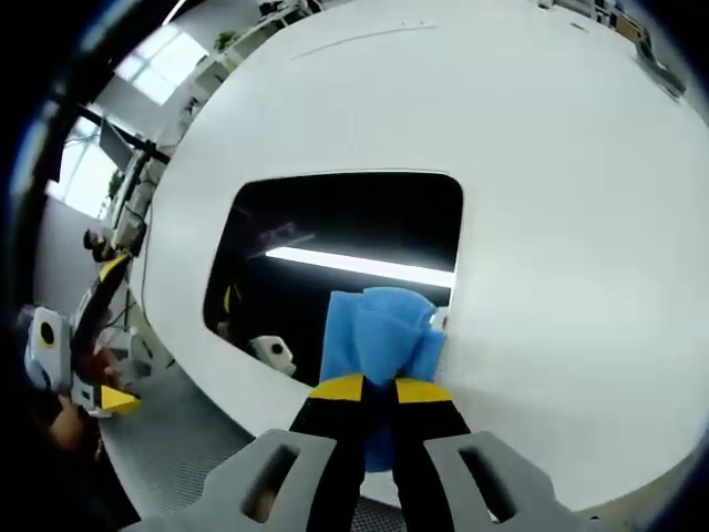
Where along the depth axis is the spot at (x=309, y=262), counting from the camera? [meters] 0.164 metres
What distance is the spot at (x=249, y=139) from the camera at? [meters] 0.257 metres
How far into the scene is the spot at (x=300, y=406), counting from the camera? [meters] 0.147 metres
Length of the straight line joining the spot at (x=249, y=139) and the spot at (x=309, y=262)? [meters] 0.234 metres
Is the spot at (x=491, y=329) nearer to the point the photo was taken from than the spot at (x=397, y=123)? yes
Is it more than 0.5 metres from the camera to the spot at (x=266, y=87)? no
